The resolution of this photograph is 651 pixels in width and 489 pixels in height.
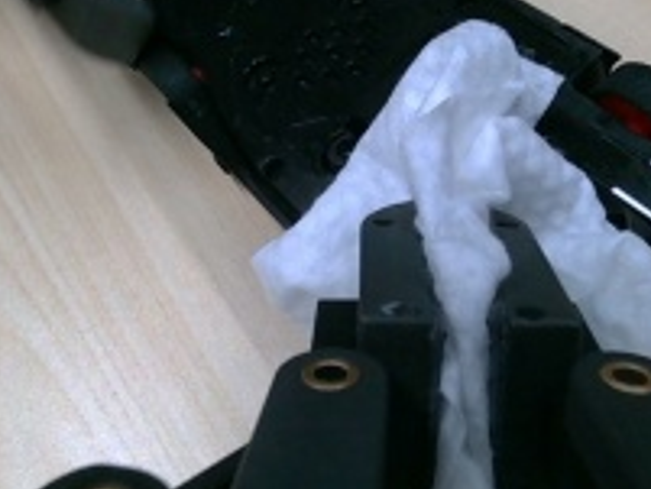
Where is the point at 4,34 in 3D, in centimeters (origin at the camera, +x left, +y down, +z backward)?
(9.8, -6.5, -21.9)

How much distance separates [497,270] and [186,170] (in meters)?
0.116

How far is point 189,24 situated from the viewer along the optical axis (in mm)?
161

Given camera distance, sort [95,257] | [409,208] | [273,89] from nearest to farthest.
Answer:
1. [409,208]
2. [273,89]
3. [95,257]

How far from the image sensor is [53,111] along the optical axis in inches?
7.79

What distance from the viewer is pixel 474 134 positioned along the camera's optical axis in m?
0.089

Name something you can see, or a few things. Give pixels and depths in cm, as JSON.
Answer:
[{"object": "white wipe", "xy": [493, 176], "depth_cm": 8.7}]

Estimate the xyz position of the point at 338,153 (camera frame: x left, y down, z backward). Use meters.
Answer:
(-0.002, -0.016, -0.122)

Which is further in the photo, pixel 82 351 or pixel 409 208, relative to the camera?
pixel 82 351

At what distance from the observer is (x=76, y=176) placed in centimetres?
18.3

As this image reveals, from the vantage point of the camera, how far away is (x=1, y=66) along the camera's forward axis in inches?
8.30

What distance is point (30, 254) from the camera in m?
0.173

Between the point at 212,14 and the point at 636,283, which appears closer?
the point at 636,283

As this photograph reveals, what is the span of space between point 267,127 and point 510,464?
8.4cm

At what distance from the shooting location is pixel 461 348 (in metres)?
0.078

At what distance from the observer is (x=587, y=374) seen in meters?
0.065

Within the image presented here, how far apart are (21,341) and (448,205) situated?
0.113 metres

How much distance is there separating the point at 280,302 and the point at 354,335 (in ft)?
0.064
